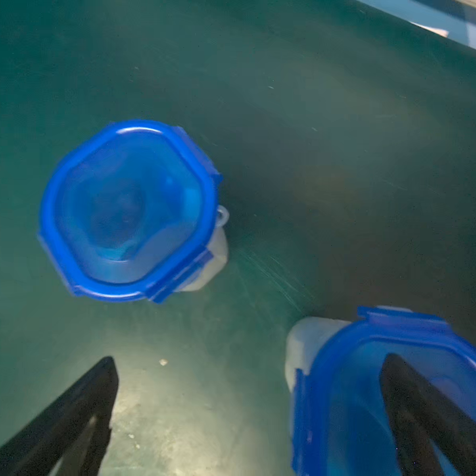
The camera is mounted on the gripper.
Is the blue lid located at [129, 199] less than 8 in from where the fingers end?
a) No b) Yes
b
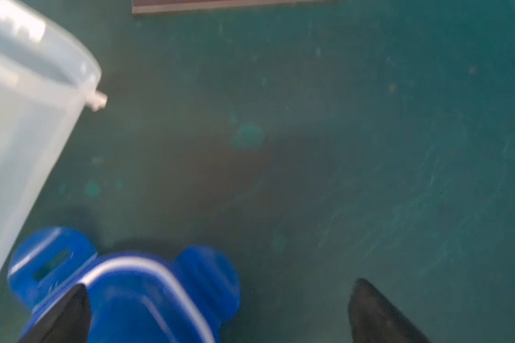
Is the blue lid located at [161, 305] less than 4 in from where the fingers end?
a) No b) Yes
b
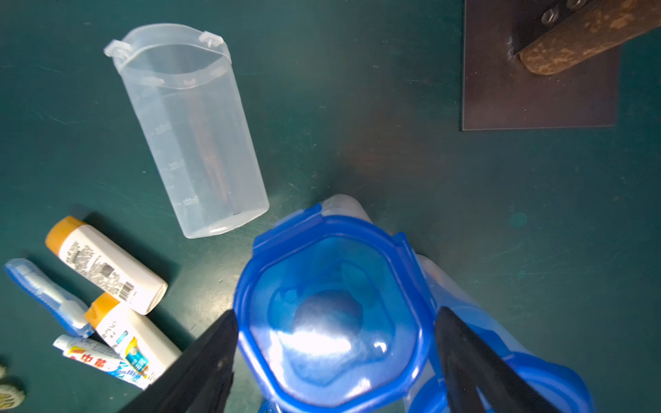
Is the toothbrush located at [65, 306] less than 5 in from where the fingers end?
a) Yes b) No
b
